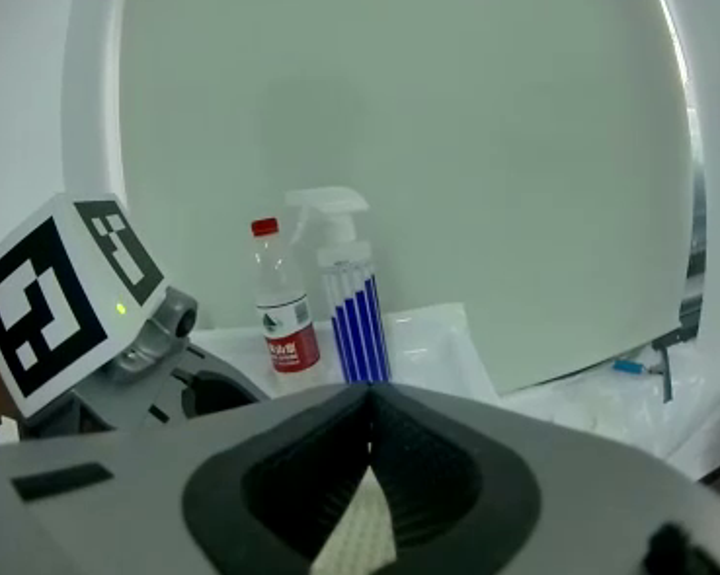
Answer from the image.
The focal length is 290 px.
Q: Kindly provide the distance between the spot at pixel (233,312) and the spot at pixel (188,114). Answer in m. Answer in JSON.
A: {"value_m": 0.49}
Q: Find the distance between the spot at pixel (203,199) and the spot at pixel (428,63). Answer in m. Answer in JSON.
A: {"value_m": 0.59}
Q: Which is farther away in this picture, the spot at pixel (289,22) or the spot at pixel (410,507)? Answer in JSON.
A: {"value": "spot at pixel (289,22)"}
